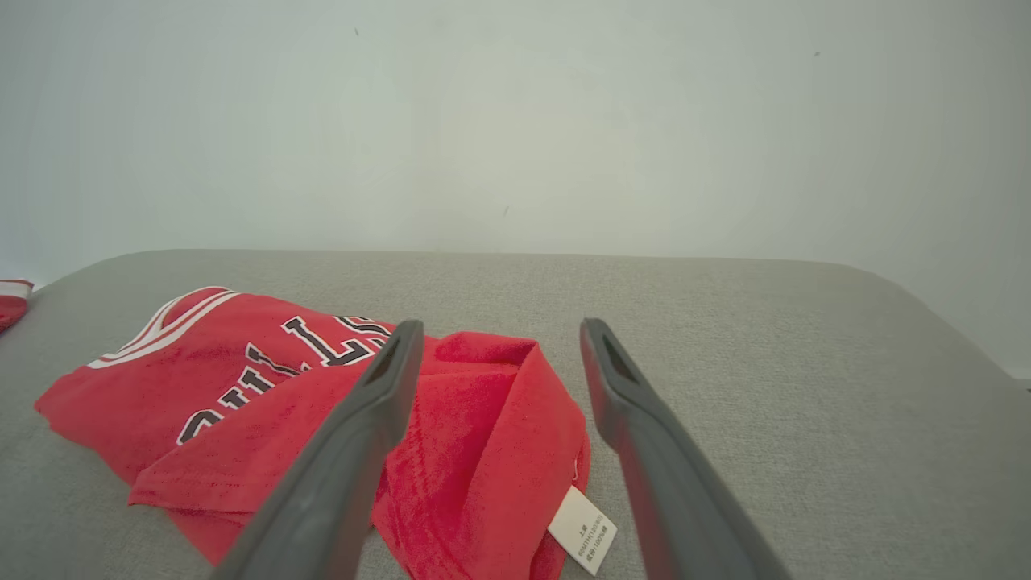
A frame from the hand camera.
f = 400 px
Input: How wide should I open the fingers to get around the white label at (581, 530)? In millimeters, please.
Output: Just about 31 mm.
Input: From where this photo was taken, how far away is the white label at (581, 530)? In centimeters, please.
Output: 19 cm.
